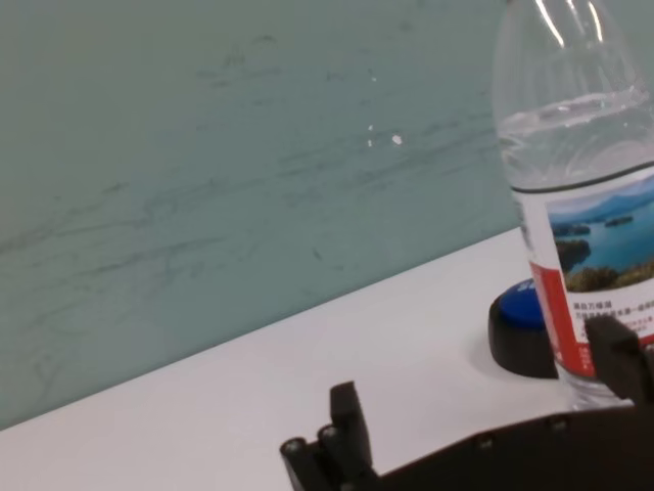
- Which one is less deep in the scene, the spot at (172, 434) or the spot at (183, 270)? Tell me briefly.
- Going with the spot at (172, 434).
